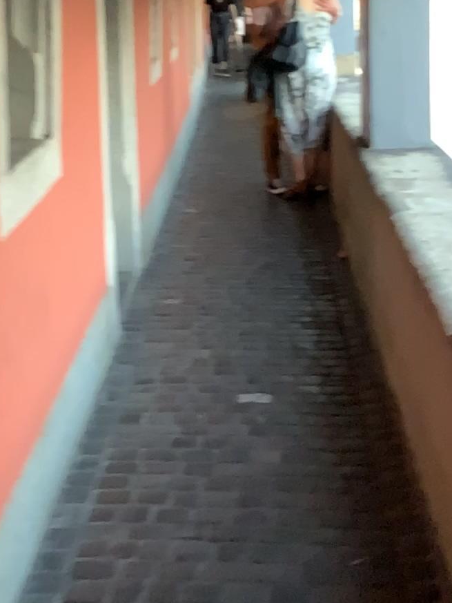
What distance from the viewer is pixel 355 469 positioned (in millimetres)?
3199

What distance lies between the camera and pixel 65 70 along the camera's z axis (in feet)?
11.2

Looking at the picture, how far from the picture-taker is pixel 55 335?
3318 millimetres

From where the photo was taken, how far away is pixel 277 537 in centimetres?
284

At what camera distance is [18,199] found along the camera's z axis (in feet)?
9.14

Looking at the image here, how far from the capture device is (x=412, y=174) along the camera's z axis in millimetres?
4261

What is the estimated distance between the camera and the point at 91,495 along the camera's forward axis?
10.1 ft

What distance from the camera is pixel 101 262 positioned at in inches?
165
